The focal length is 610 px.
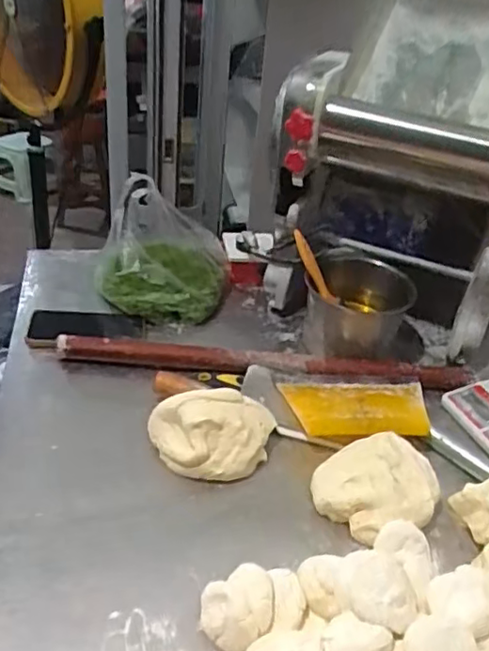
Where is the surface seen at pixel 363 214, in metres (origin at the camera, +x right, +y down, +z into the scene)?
(0.191, -0.177, 0.982)

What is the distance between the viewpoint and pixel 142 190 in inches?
37.31

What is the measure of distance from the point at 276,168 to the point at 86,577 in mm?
553

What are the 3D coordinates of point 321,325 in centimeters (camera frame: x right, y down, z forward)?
(10.9, 0.0, 86.6)

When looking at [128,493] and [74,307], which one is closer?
[128,493]

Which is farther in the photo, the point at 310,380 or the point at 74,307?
the point at 74,307

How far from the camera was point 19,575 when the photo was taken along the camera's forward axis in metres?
0.575

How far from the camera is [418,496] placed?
24.81 inches

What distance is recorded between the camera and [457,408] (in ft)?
2.591

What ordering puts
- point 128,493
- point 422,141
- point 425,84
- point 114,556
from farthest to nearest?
1. point 425,84
2. point 422,141
3. point 128,493
4. point 114,556

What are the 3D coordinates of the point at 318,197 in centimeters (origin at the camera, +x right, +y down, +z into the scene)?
(10.9, -18.8, 90.6)

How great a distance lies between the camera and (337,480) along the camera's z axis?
64.8 cm

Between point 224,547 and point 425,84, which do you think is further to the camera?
point 425,84

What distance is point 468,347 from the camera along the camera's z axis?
866 millimetres

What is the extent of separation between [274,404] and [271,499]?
0.455 feet

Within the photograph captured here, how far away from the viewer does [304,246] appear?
2.905 feet

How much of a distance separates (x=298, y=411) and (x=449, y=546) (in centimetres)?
23.1

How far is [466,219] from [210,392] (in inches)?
19.10

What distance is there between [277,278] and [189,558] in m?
0.476

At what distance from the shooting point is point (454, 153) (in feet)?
2.523

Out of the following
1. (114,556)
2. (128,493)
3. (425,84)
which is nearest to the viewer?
(114,556)

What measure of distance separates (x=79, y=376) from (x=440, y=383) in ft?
1.626

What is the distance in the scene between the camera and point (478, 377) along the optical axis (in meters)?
0.859
